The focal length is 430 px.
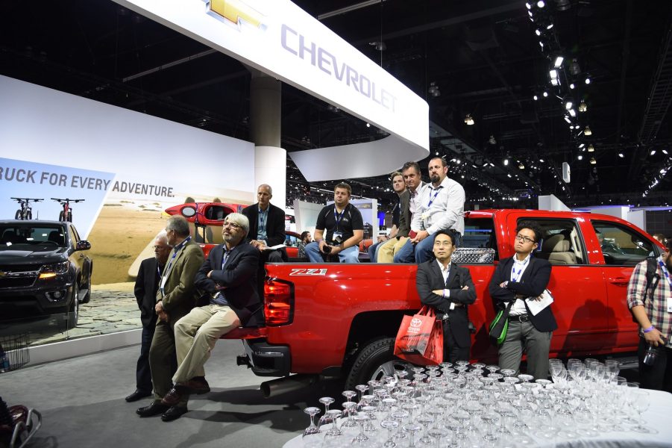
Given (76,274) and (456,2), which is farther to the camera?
(456,2)

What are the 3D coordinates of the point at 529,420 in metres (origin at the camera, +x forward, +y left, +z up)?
(1.63, -0.72, -0.73)

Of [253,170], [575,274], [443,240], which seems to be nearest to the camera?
[443,240]

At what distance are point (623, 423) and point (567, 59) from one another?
10.9 m

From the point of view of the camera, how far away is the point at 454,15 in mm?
8320

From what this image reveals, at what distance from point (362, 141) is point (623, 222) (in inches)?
539

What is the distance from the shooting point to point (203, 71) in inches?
486

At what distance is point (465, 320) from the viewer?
3.06 meters

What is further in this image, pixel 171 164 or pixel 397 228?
pixel 171 164

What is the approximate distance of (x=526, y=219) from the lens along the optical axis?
13.2 ft

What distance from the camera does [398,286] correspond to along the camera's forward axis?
10.7 ft

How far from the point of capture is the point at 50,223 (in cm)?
618

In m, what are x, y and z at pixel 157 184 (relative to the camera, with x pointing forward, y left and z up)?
(8.35, 3.42, 0.75)

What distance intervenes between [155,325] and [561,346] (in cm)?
361

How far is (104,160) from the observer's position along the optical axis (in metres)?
7.45

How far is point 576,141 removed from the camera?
1722 centimetres

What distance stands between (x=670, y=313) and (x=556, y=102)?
13.2m

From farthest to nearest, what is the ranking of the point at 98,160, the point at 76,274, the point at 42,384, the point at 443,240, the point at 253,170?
the point at 253,170 > the point at 98,160 > the point at 76,274 > the point at 42,384 > the point at 443,240

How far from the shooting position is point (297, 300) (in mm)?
3010

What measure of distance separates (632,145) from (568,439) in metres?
19.9

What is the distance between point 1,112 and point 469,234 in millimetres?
6604

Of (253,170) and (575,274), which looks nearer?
(575,274)

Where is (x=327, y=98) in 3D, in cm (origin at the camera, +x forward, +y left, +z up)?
(576, 11, 166)
